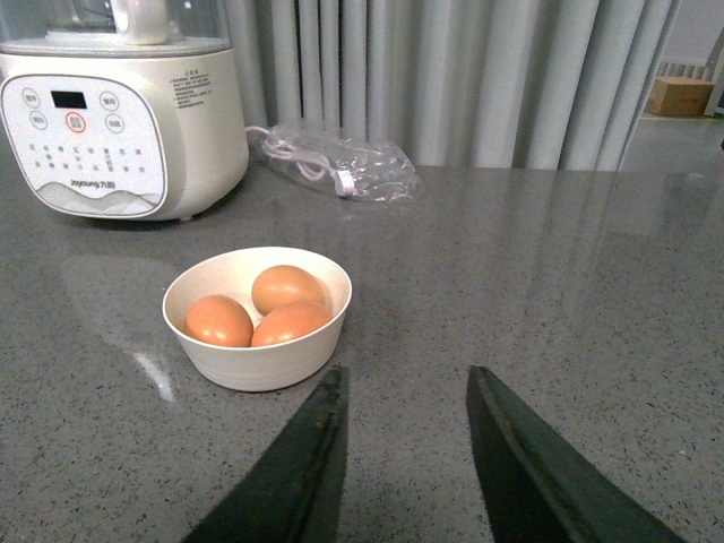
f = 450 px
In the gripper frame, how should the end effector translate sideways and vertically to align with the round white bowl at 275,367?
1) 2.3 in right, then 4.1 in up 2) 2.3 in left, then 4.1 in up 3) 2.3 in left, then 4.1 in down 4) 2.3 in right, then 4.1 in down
3) 2.3 in left, then 4.1 in down
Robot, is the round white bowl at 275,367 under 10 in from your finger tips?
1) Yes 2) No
1) Yes
